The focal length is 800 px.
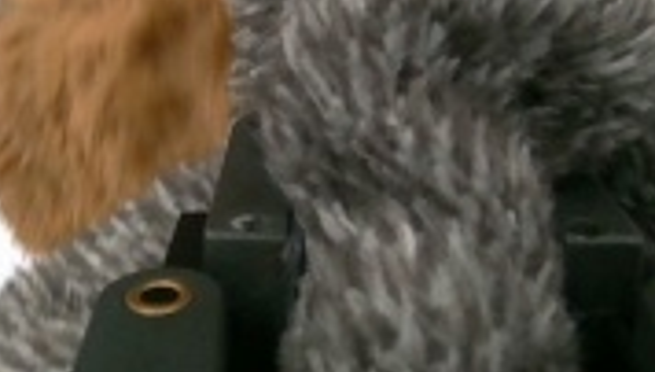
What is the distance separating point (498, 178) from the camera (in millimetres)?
75

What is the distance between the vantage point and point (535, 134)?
84 millimetres

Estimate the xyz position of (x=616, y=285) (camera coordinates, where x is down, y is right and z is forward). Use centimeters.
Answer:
(0.9, 2.8, 7.8)

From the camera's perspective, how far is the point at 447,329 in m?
0.069

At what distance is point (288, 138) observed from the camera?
0.080m

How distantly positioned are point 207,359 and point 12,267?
0.618 ft

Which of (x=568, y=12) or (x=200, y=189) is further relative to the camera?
(x=200, y=189)

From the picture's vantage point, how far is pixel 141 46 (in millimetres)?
147

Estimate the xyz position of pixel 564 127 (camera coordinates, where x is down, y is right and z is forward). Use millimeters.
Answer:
(-6, 25, 85)

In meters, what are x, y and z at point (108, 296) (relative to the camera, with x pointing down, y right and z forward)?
(0.010, -0.020, 0.072)

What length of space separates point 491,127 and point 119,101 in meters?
0.090

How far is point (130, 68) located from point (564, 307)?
9.8 cm

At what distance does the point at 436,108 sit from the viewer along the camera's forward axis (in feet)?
0.249

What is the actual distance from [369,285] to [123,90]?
91 mm

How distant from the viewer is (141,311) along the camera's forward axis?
71 mm

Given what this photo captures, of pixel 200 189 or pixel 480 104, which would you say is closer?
pixel 480 104

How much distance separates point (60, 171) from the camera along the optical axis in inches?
6.00

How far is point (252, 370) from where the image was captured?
0.260 feet

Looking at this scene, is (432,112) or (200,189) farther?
(200,189)

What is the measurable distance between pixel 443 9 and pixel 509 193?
0.060 feet
